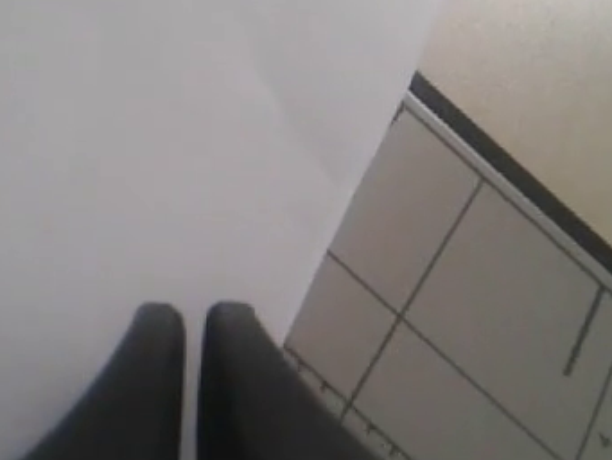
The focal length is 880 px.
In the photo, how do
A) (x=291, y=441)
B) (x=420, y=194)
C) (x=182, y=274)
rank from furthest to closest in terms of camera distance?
1. (x=420, y=194)
2. (x=182, y=274)
3. (x=291, y=441)

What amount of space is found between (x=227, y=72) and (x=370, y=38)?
0.122 ft

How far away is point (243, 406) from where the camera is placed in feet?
0.295

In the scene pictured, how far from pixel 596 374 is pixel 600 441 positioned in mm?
12

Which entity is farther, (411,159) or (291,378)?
(411,159)

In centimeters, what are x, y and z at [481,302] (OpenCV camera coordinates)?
(3.2, 1.3, 16.8)

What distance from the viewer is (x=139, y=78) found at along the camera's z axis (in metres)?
0.154

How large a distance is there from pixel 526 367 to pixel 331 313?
1.53 inches

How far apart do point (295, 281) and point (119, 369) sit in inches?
2.38

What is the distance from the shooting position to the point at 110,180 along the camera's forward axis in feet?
0.470

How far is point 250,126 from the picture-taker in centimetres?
16.1

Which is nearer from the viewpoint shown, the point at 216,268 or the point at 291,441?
the point at 291,441

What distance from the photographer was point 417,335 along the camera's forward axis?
0.159m

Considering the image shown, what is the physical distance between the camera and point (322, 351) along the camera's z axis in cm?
15.0

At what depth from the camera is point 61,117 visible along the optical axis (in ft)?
0.469

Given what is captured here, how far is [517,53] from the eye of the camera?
0.781ft

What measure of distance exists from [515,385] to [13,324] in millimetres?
89

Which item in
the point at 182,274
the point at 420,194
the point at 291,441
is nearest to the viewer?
the point at 291,441

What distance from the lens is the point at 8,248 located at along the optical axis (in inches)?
5.14

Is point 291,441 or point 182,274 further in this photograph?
point 182,274

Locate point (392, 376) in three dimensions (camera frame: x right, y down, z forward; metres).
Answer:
(0.014, 0.024, 0.154)

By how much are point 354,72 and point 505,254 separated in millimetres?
46

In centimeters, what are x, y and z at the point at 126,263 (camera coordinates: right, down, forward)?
(-2.9, 0.5, 13.9)
